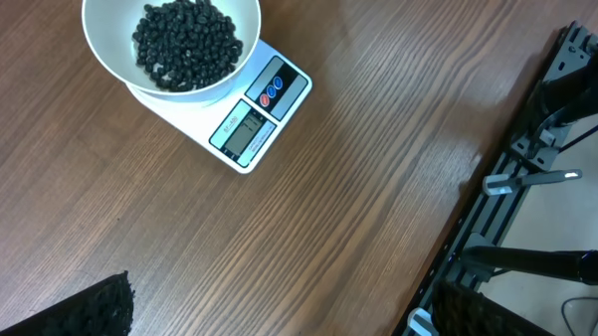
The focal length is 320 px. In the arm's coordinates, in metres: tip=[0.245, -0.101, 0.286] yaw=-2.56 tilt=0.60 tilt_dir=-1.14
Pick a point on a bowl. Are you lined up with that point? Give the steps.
Bowl: pixel (99, 50)
Spot straight below the gripper: (262, 242)
Error right in the image ≈ -0.158 m
Error up in the image ≈ 0.180 m
Image right, in the arm's axes = (cos(yaw), sin(yaw)) = (cos(-2.56), sin(-2.56)) = (-0.836, -0.549)
Image up, in the arm's axes = (-sin(yaw), cos(yaw)) = (0.549, -0.836)
Move = error right × image right + error up × image up = -0.158 × (-0.836, -0.549) + 0.180 × (0.549, -0.836) = (0.231, -0.064) m
Goal = tip + move = (0.245, -0.101) + (0.231, -0.064) = (0.476, -0.165) m
Distance to move = √(0.231² + (-0.064)²) = 0.240 m
Lined up (within 0.02 m)? 0.240 ≥ 0.02, so no
